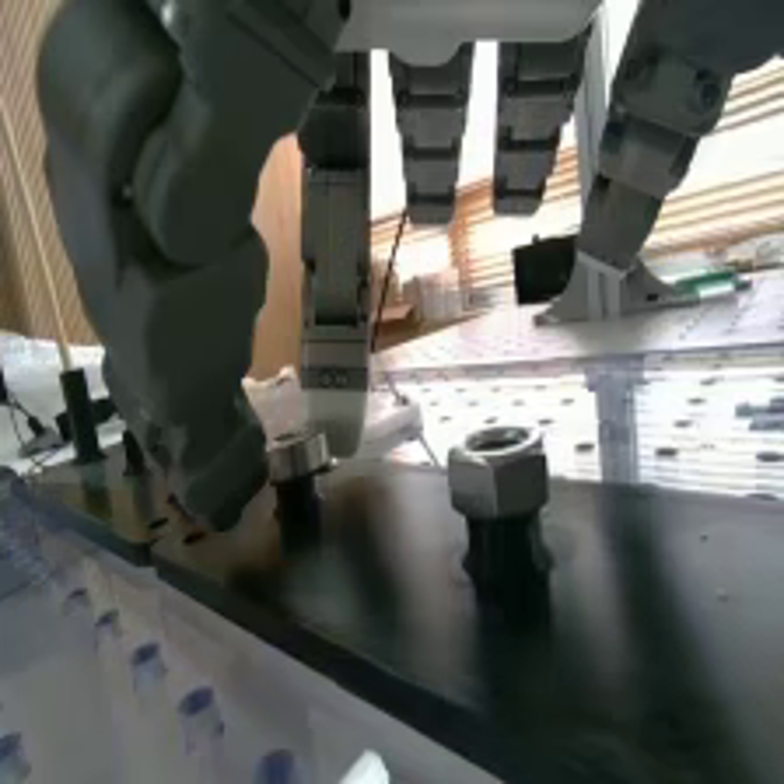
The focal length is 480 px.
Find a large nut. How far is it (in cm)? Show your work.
Position in the image: (498, 470)
Edge pixels: (449, 474), (547, 474)
Apparent size = 547 - 449 = 98 px
Real size: about 1.8 cm
Depth = focal length * real size / apparent size = 480 * 1.8 / 98 = 8.8 cm
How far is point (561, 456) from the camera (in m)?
0.155
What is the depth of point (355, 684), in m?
0.080
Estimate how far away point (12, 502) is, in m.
0.249
